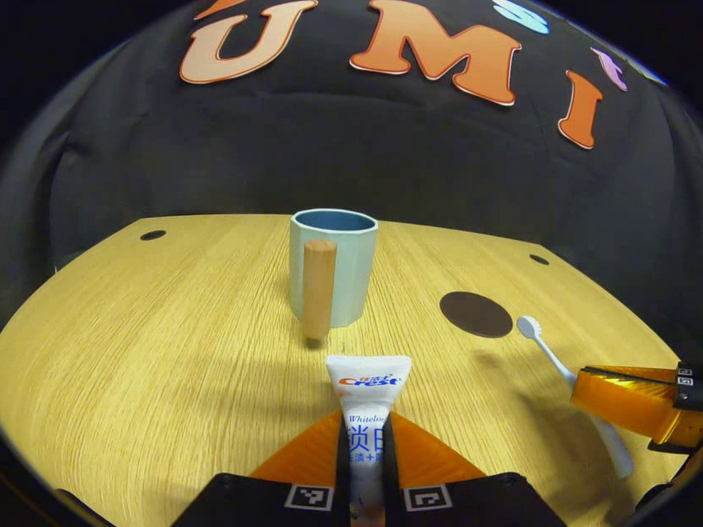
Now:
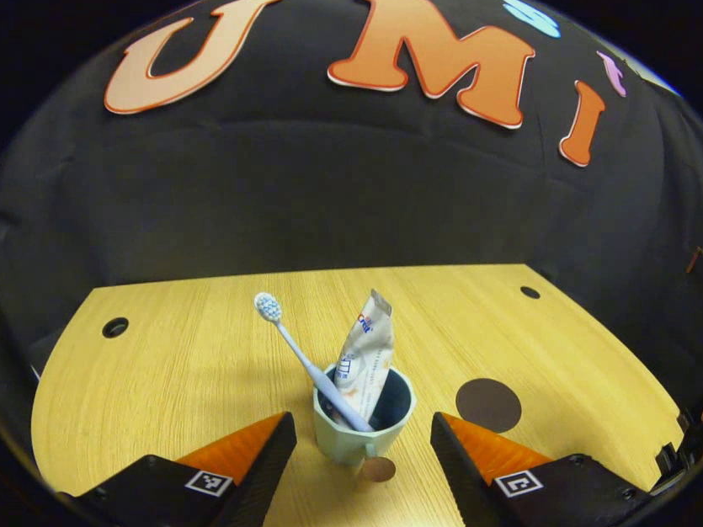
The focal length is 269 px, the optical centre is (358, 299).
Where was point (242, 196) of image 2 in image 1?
[281, 148]
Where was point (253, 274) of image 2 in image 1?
[283, 214]
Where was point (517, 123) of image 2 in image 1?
[510, 101]
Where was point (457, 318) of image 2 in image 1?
[456, 257]
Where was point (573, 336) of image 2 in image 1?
[580, 294]
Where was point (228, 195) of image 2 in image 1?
[270, 147]
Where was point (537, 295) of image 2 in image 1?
[546, 262]
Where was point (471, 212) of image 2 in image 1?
[478, 178]
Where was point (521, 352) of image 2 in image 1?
[518, 288]
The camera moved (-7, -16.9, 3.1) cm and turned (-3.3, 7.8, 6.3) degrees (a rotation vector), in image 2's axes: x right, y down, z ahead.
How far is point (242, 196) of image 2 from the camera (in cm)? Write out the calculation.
In image 1: (281, 148)
Lens distortion: too large to triangulate
Depth by eye ≈ 38.2 cm
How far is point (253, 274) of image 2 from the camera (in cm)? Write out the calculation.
In image 1: (283, 214)
Lens distortion: too large to triangulate
Depth by eye ≈ 50.5 cm
